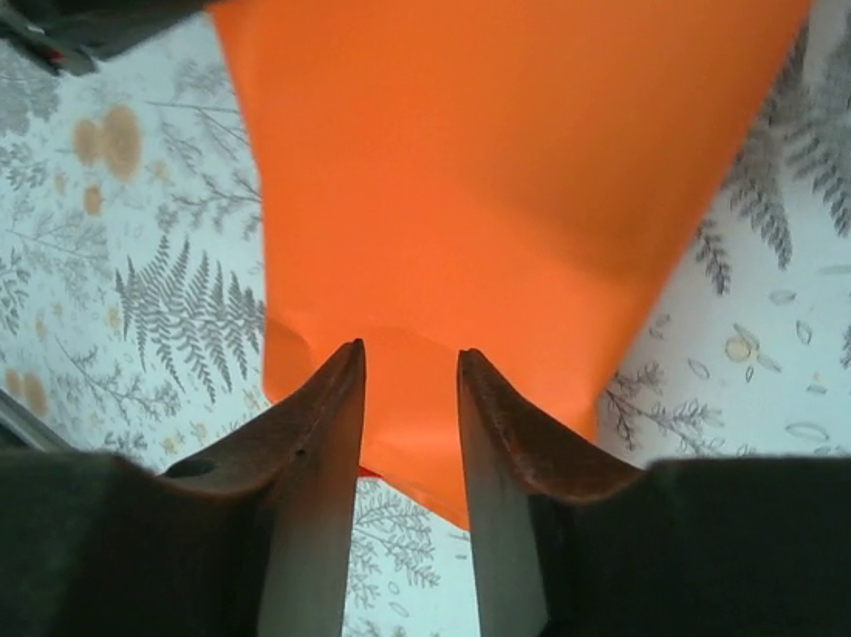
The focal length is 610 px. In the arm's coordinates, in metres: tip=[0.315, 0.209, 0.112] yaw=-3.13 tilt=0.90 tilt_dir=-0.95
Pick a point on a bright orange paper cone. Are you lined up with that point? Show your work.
Bright orange paper cone: pixel (500, 104)
Where the gripper would land if it went straight down: (541, 307)
Gap right in the picture ≈ -0.017 m
Gap up in the picture ≈ 0.069 m
Picture right, in the arm's axes = (cos(yaw), sin(yaw)) = (cos(-3.13), sin(-3.13)) = (-1.000, -0.012)
Picture up, in the arm's axes = (-sin(yaw), cos(yaw)) = (0.012, -1.000)
Move = gap right × picture right + gap up × picture up = -0.017 × (-1.000, -0.012) + 0.069 × (0.012, -1.000) = (0.018, -0.069) m
Goal = tip + move = (0.315, 0.209) + (0.018, -0.069) = (0.333, 0.140) m
Distance to move = √(0.018² + (-0.069)²) = 0.071 m
Lined up (within 0.02 m)? 0.071 ≥ 0.02, so no
